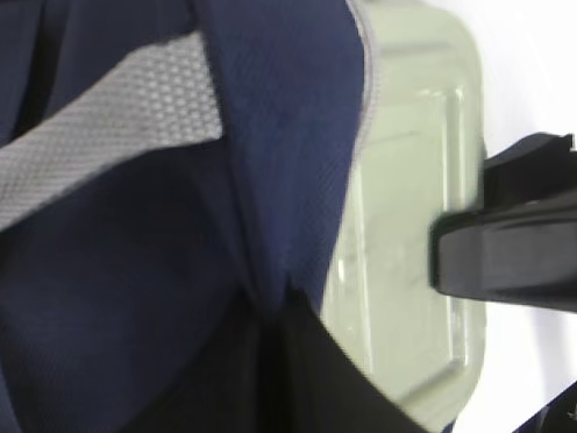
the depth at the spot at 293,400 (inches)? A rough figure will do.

about 3 in

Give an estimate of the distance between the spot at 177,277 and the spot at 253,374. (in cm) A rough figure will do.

about 4 cm

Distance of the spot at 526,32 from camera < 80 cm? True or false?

true

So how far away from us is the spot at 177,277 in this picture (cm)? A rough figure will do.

about 12 cm

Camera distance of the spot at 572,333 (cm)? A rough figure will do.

about 57 cm

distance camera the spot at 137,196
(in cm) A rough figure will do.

about 12 cm

